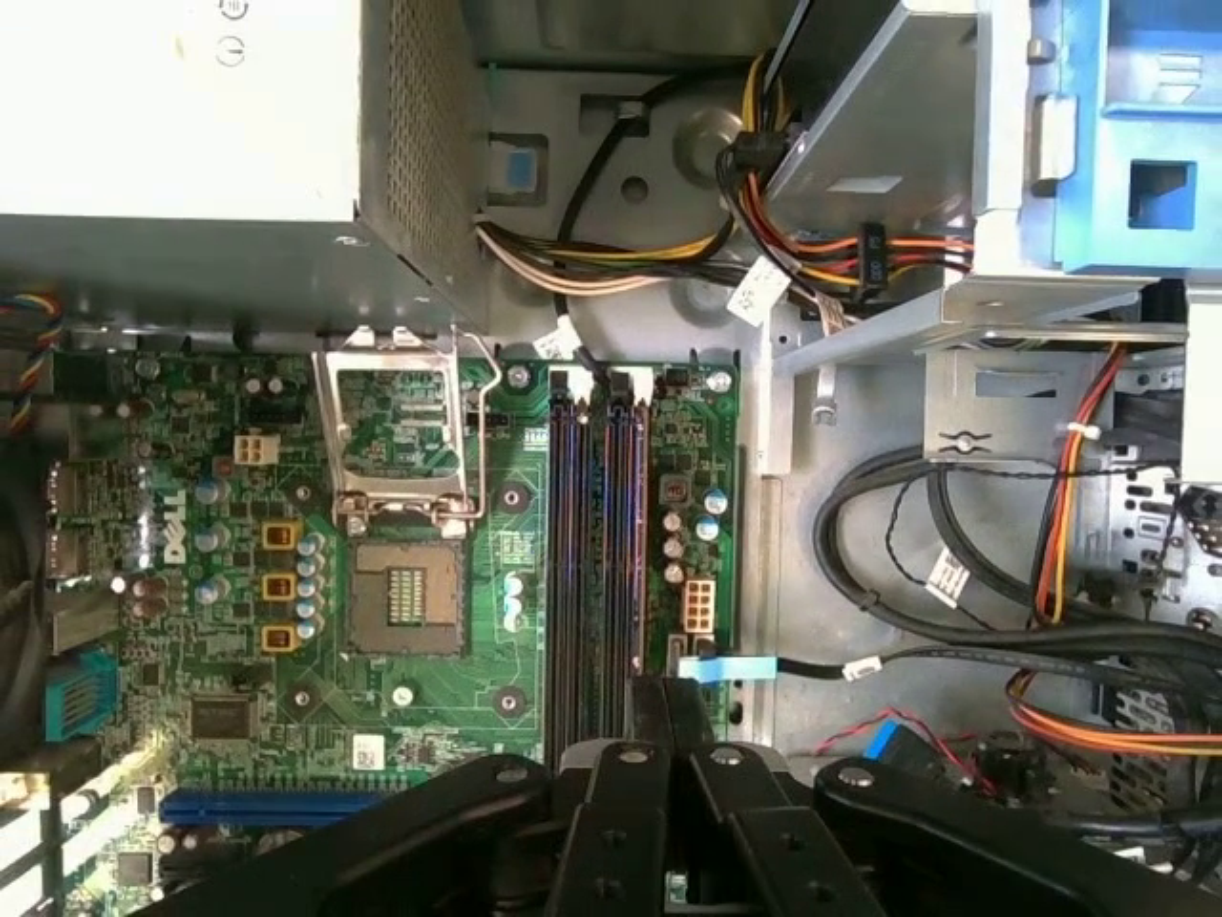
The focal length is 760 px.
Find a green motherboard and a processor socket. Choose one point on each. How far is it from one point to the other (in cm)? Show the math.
Green motherboard: at (230, 572), depth ~ 27.0 cm
Processor socket: at (405, 593), depth ~ 27.1 cm
Offset in the image plane ~ 6.4 cm
Depth offset = 27.1 - 27.0 = 0.1 cm
Straight-line distance = sqrt(offset in the image plane**2 + depth offset**2) = sqrt(6.4**2 + 0.1**2) = 6.4 cm
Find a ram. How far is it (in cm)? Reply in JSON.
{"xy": [625, 554], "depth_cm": 26.7}
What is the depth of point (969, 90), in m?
0.155
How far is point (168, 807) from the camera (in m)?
0.268
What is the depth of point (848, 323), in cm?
25.5
